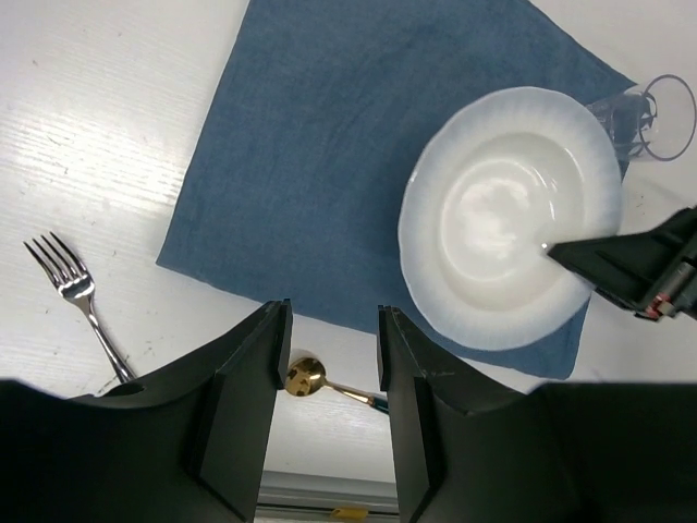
the fork side-to-side offset from the fingertips: 9 inches left
forward reach from fingertips to the fork: 5 inches
finger-to-plate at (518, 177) gap: 10 inches
required lateral move for the gold spoon: left
fingertips to the gold spoon along approach axis: 4 inches
